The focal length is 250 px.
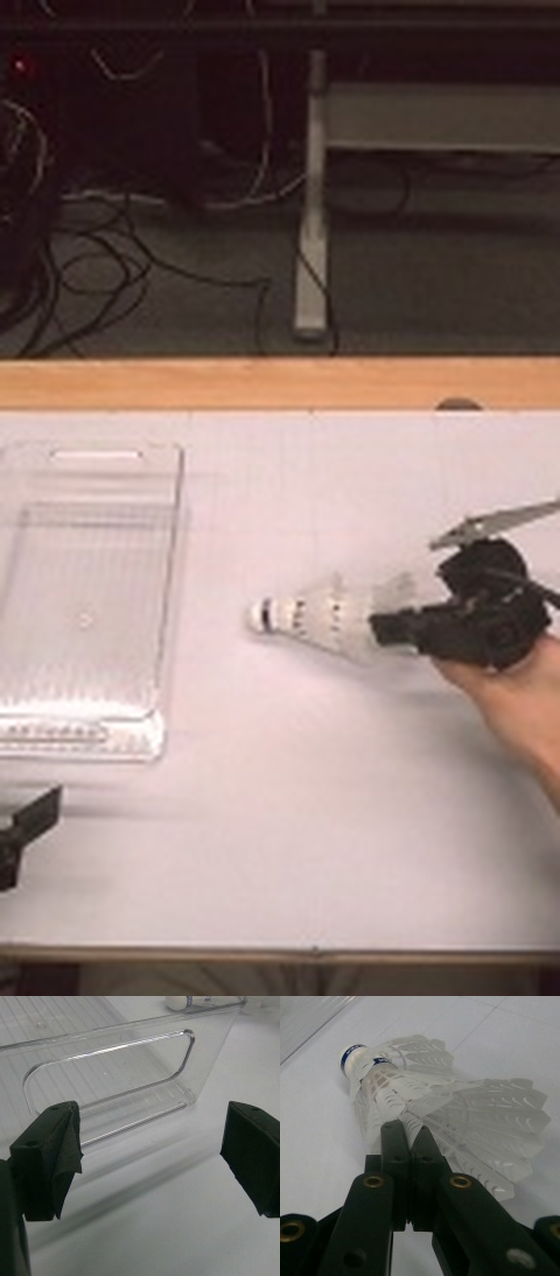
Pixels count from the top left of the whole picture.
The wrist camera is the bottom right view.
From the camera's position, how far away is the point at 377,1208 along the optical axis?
2.40 inches

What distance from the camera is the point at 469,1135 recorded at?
12.3 centimetres

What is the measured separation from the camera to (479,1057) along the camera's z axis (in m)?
0.17

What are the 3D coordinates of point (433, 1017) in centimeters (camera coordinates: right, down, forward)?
(1.0, -9.1, 19.7)

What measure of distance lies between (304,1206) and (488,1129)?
115 millimetres

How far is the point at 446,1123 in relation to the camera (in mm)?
121

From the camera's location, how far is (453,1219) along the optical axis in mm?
64

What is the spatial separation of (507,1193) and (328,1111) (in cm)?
12.8

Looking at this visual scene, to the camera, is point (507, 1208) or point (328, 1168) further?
point (328, 1168)

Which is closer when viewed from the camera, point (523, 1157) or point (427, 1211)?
point (427, 1211)

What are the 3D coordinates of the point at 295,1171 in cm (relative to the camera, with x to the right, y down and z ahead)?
(-8.3, 2.4, 16.0)

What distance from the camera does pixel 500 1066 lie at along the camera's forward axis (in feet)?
0.55

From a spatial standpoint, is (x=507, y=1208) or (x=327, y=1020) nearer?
(x=507, y=1208)

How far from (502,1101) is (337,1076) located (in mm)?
126

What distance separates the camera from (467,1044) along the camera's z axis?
17.9 cm

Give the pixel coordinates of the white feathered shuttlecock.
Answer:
[439,1106]

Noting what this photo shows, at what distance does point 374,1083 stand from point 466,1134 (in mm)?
52

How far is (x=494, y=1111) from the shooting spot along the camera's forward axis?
0.12 m
